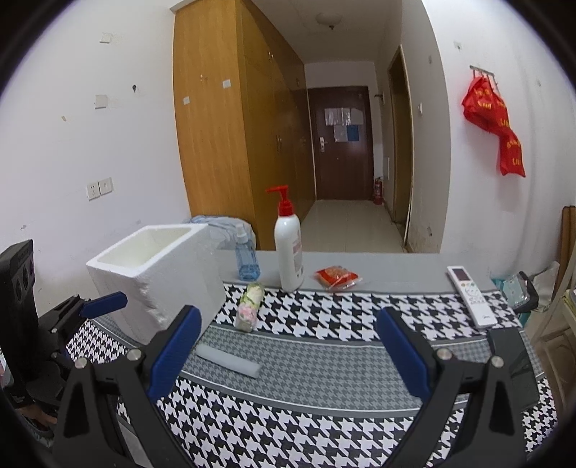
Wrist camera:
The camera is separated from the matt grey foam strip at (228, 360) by 27.2 cm.
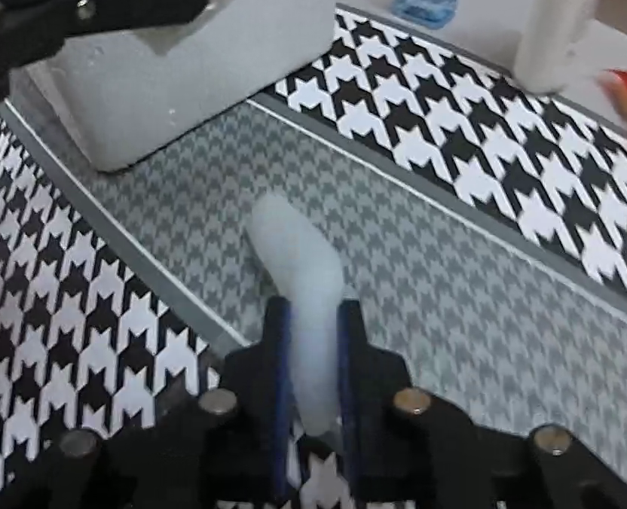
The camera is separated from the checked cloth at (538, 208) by 20.4 cm.
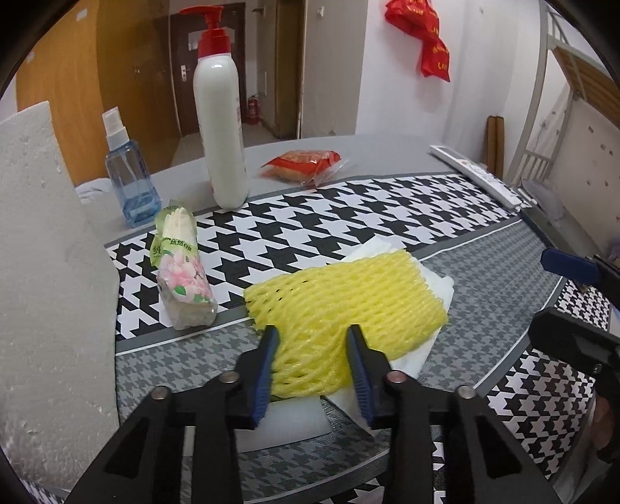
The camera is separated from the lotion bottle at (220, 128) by 15.4 cm.
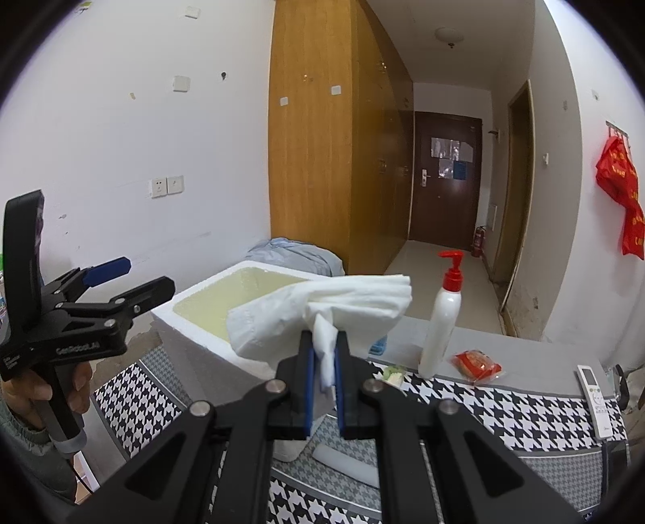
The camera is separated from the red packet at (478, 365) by 32.2 cm.
